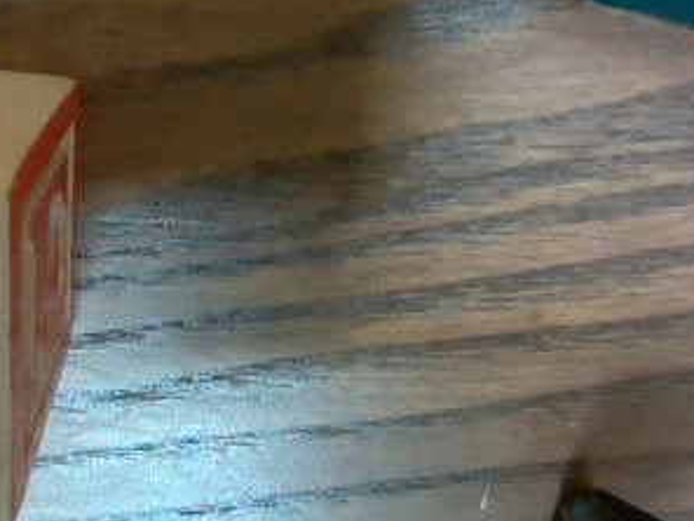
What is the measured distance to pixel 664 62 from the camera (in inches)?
3.15

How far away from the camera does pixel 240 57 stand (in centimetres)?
7.2

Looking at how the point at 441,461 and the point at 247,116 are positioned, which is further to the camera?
the point at 441,461

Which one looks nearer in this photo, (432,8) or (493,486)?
(432,8)

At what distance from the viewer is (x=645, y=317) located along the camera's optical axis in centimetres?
9.3

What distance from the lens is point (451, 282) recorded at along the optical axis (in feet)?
0.284

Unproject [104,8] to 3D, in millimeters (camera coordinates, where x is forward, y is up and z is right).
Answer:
(68, 24, -22)

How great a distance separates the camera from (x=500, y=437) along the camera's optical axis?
9.7 centimetres

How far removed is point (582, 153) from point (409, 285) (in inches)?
0.86

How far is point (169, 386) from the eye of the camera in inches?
3.40

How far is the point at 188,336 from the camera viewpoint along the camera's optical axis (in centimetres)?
8.4

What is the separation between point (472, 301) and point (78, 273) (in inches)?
1.70

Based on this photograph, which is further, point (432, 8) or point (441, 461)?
point (441, 461)

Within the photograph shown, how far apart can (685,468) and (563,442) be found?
16 millimetres

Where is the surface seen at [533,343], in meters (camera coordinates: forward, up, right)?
(0.092, -0.009, 0.020)

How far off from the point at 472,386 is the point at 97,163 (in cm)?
5.0

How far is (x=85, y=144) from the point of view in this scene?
0.073 m

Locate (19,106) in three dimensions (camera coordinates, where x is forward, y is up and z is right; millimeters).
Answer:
(58, 13, -26)

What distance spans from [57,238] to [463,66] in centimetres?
4.2

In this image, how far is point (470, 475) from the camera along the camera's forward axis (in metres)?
0.099
